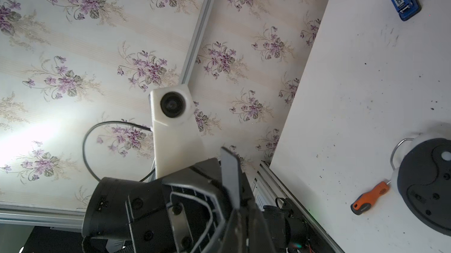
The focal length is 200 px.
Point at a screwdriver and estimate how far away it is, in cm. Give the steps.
Location: (365, 201)
Edge pixels: (353, 212), (385, 182)
Apparent size = √((385 - 353)² + (212 - 182)²) = 44 px
True size ≈ 8.2 cm
Distance from the camera = focal length × true size / apparent size = 200 × 8.2 / 44 = 37.3 cm
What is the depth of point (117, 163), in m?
0.630
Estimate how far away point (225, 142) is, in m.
0.755
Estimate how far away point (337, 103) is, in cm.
54.4
